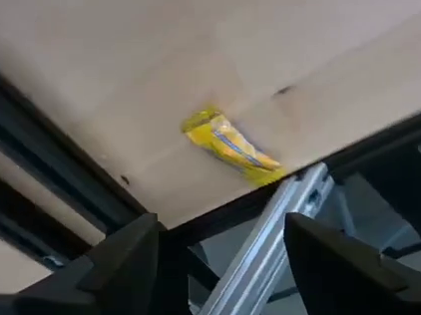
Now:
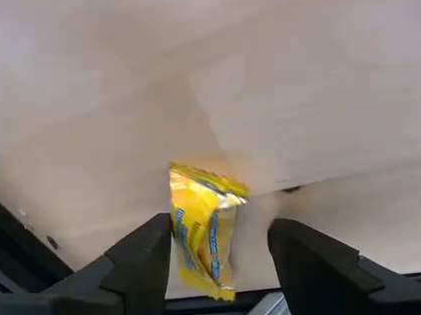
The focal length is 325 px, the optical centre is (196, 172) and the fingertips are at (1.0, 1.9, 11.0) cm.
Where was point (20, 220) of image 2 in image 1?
[100, 165]
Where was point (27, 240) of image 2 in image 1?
[107, 179]
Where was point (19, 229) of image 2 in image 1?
[101, 172]
